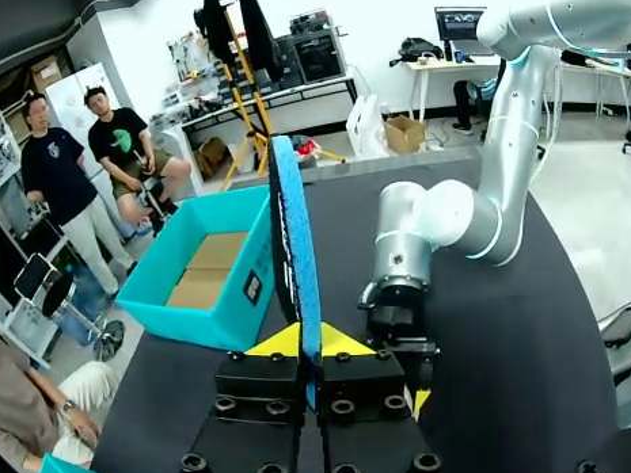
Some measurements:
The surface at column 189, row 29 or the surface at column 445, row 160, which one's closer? The surface at column 445, row 160
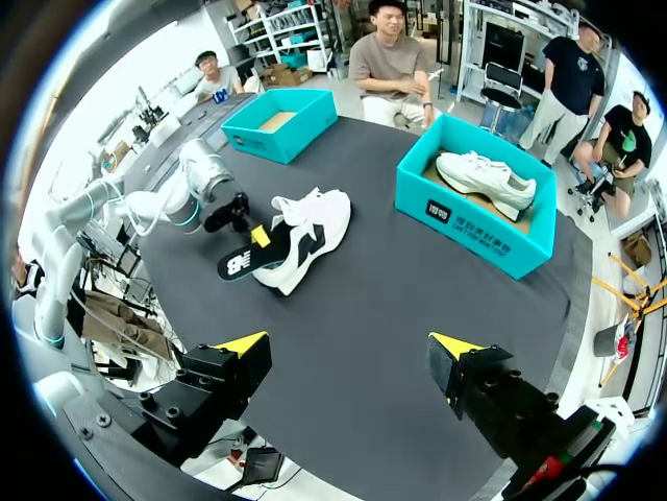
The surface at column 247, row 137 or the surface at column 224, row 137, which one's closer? The surface at column 247, row 137
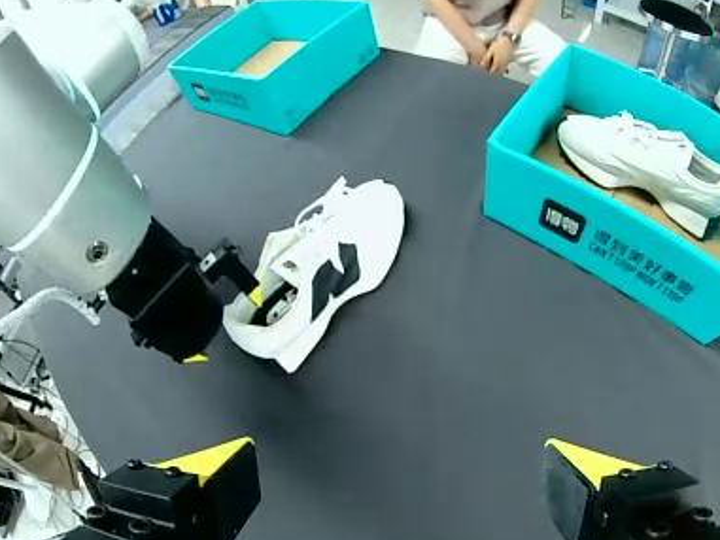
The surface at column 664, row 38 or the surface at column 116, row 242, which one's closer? The surface at column 116, row 242
